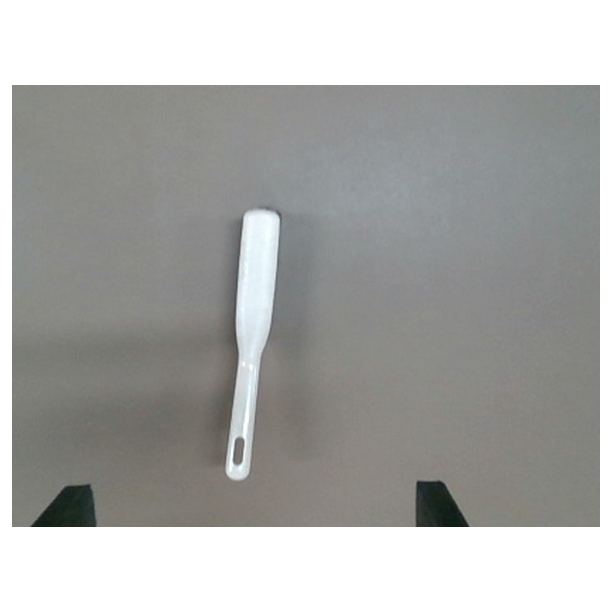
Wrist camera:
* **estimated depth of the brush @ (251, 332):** 57 cm
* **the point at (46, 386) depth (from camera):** 62 cm
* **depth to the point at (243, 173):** 61 cm
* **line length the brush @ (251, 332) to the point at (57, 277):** 24 cm
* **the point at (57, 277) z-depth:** 61 cm
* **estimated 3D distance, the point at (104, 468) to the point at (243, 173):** 38 cm
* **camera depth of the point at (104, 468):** 63 cm
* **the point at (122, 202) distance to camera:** 60 cm
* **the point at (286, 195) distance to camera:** 61 cm
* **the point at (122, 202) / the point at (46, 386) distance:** 23 cm
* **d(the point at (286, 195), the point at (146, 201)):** 16 cm
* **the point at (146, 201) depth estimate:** 61 cm
